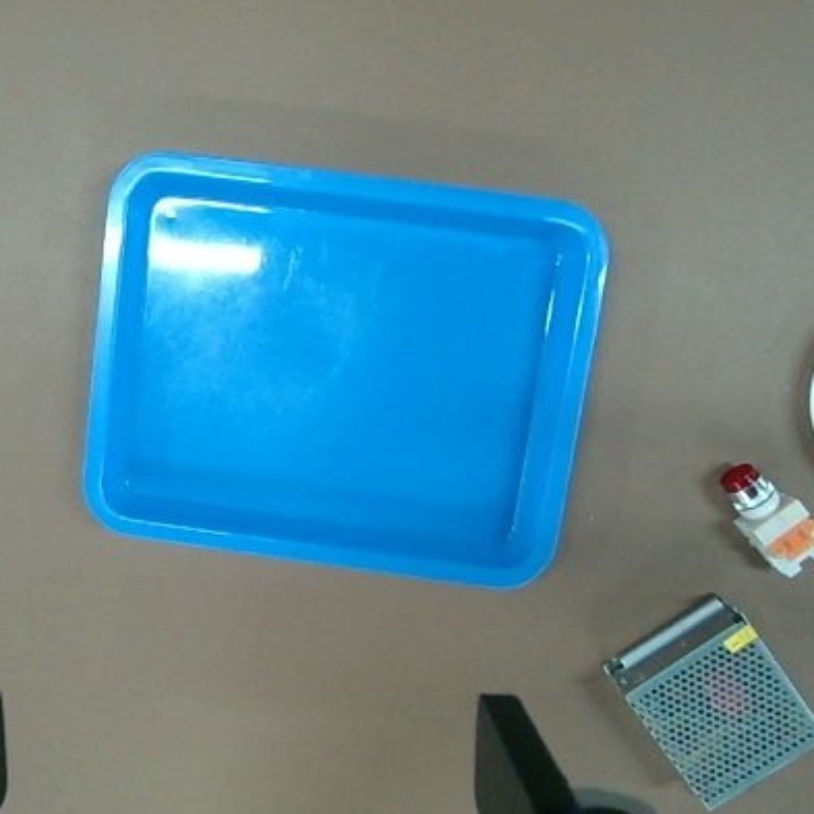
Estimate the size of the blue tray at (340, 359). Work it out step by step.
Actual span ~ 32.9 cm
Edge pixels: (97, 337), (580, 400)
Span in pixels = sqrt((580 - 97)**2 + (400 - 337)**2) = 487 px
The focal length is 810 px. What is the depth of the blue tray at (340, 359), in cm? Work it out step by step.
Depth = focal length * actual span / span in pixels = 810 * 32.9 / 487 = 54.7 cm
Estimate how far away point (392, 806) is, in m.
0.62
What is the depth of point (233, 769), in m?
0.62
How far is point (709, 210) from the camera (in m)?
0.54
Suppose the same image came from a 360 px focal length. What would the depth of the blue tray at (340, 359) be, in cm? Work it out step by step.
Depth = focal length * actual span / span in pixels = 360 * 32.9 / 487 = 24.3 cm
